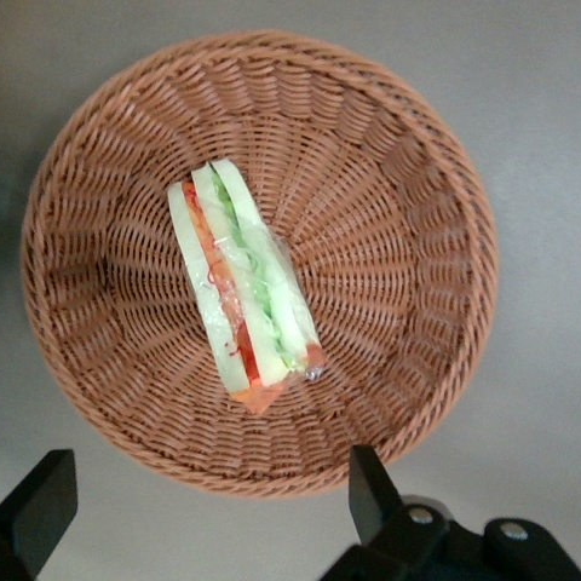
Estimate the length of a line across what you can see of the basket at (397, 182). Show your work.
Physical size ≈ 29.2 cm
Edges: (46, 361), (471, 164)
Size in pixels = sqrt((471 - 46)^2 + (361 - 164)^2) = 468 px
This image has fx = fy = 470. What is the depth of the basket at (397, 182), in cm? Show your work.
Depth = focal length * physical size / size in pixels = 470 * 29.2 / 468 = 29.3 cm
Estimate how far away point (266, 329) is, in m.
0.228
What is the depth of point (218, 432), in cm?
35.0
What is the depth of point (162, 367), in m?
0.351
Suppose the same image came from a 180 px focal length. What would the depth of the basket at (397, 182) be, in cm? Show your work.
Depth = focal length * physical size / size in pixels = 180 * 29.2 / 468 = 11.2 cm
